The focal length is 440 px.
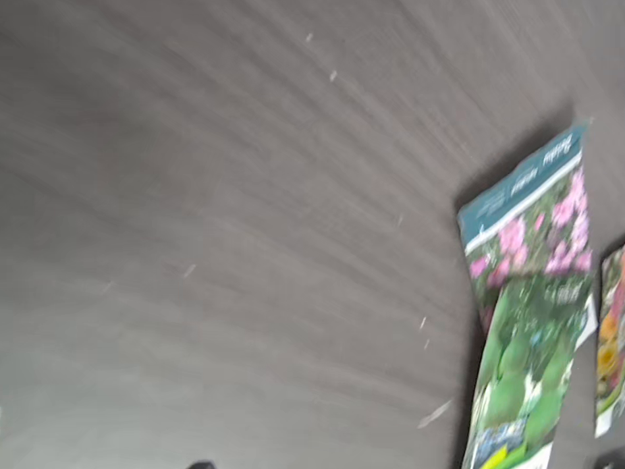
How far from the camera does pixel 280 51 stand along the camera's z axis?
15.4 cm

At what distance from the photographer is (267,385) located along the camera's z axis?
174 mm

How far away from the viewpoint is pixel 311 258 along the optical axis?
0.174 meters

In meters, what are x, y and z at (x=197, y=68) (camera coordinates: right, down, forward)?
(-0.032, -0.047, 0.143)

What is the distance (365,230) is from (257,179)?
5.1 centimetres

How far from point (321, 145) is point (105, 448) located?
0.114 metres

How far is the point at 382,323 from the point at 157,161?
112mm

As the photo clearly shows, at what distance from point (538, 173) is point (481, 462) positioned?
169 millimetres

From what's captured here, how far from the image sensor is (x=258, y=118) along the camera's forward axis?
6.08 inches

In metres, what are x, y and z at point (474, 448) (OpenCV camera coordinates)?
(0.097, 0.119, 0.248)

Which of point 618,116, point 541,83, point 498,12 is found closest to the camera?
point 498,12

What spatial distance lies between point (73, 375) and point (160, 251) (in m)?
0.039

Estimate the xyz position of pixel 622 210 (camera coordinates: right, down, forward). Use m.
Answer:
(0.245, -0.018, 0.309)

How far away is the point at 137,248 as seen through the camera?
14.4 centimetres

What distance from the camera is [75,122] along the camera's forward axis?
0.430ft

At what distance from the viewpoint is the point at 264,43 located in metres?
0.151

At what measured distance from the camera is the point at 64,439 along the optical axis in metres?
0.144

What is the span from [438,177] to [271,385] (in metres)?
0.112

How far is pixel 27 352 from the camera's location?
0.135 metres

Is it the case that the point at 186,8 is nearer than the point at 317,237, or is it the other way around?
the point at 186,8

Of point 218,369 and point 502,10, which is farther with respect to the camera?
point 502,10

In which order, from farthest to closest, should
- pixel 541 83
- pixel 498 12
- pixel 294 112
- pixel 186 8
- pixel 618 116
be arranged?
pixel 618 116 > pixel 541 83 > pixel 498 12 > pixel 294 112 > pixel 186 8

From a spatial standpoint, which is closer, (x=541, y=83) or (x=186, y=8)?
(x=186, y=8)
